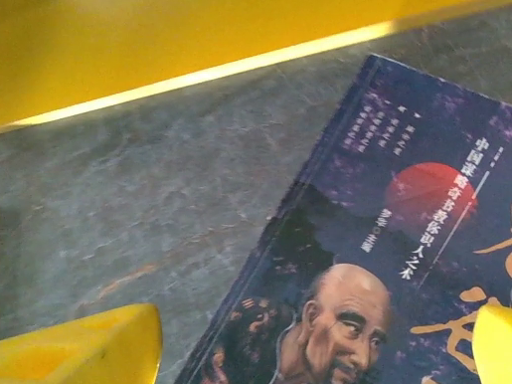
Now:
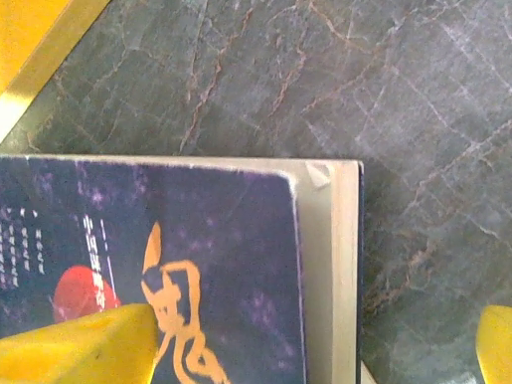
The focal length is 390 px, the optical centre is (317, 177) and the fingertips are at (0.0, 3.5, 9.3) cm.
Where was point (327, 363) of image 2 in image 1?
out of view
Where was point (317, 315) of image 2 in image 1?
out of view
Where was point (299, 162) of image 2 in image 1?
out of view
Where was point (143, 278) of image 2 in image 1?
out of view
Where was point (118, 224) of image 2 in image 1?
out of view
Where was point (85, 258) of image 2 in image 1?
[458, 163]
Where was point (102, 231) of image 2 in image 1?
[497, 154]
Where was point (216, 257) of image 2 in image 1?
out of view
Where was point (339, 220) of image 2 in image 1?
out of view
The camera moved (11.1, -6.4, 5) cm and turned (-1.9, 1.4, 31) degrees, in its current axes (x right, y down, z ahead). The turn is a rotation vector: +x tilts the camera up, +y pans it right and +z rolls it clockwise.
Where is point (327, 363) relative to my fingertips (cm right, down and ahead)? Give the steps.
Same point in image 1: out of view, so can't triangulate
Estimated depth ≈ 8.5 cm
Right of the camera = (x - centre x) * depth / focal length = (327 - 317) * 8.5 / 390 = 0.2 cm
Down from the camera = (y - centre y) * depth / focal length = (363 - 177) * 8.5 / 390 = 4.1 cm
Offset = (right, down, depth) - fingertips = (0.2, 4.1, 8.5) - (0.0, 3.5, 9.3) = (0.2, 0.6, -0.8) cm
If I closed now, would that point be between the fingertips? yes
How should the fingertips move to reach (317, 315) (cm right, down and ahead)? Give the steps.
Same point in image 1: out of view, so can't triangulate
Estimated depth ≈ 8.3 cm
Right of the camera = (x - centre x) * depth / focal length = (317 - 317) * 8.3 / 390 = 0.0 cm
Down from the camera = (y - centre y) * depth / focal length = (315 - 177) * 8.3 / 390 = 2.9 cm
Offset = (right, down, depth) - fingertips = (0.0, 2.9, 8.3) - (0.0, 3.5, 9.3) = (0.0, -0.6, -1.0) cm
If I closed now, would that point be between the fingertips? yes
